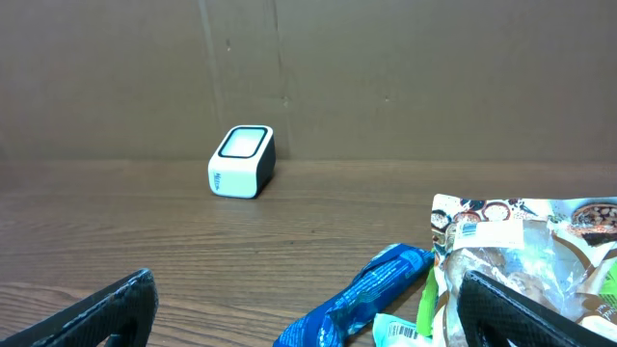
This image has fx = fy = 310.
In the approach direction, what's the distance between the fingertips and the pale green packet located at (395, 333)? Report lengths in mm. Around 109 millimeters
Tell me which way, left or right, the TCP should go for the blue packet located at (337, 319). Right
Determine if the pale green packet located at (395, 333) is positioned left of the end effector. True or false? False
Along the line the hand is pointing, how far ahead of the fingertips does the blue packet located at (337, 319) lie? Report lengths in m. Around 0.109 meters
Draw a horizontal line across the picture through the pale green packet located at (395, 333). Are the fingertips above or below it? Above
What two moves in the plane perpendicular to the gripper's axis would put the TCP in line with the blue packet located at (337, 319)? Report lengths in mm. Right by 26 millimeters and down by 143 millimeters
